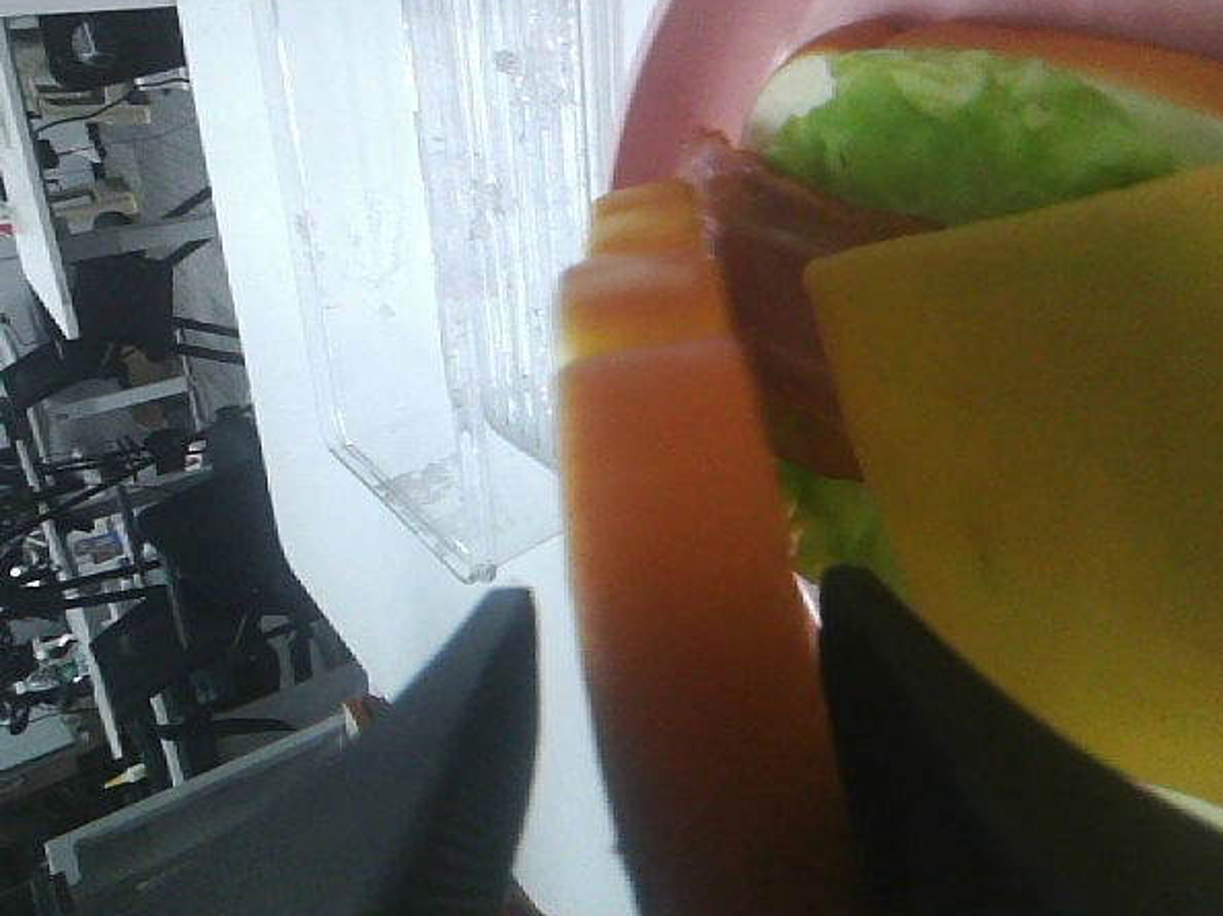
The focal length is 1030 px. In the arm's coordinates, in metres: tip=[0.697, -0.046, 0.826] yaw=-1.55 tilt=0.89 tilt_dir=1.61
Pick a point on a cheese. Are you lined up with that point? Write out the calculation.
Cheese: at (1053, 462)
Spot straight below the gripper: (967, 497)
Error right in the image ≈ 0.013 m
Error up in the image ≈ 0.012 m
Image right, in the arm's axes = (cos(yaw), sin(yaw)) = (cos(-1.55), sin(-1.55)) = (0.021, -1.000)
Image up, in the arm's axes = (-sin(yaw), cos(yaw)) = (1.000, 0.021)
Move = error right · image right + error up · image up = 0.013 · (0.021, -1.000) + 0.012 · (1.000, 0.021) = (0.012, -0.013) m
Target = tip + move = (0.697, -0.046) + (0.012, -0.013) = (0.709, -0.059) m
Distance to move = √(0.012² + (-0.013)²) = 0.018 m
Lined up (within 0.02 m)? 0.018 < 0.02, so yes
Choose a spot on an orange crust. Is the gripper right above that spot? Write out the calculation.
Orange crust: at (692, 670)
Spot straight below the gripper: (967, 497)
Error right in the image ≈ 0.017 m (measured parallel to the ground, though from here the point appears left of the landing spot)
Error up in the image ≈ 0.013 m (measured parallel to the ground, though from here the point appears below the landing spot)
Image right, in the arm's axes = (cos(yaw), sin(yaw)) = (cos(-1.55), sin(-1.55)) = (0.021, -1.000)
Image up, in the arm's axes = (-sin(yaw), cos(yaw)) = (1.000, 0.021)
Move = error right · image right + error up · image up = 0.017 · (0.021, -1.000) + 0.013 · (1.000, 0.021) = (0.013, -0.017) m
Target = tip + move = (0.697, -0.046) + (0.013, -0.017) = (0.710, -0.063) m
Distance to move = √(0.013² + (-0.017)²) = 0.021 m
Lined up (within 0.02 m)? 0.021 ≥ 0.02, so no
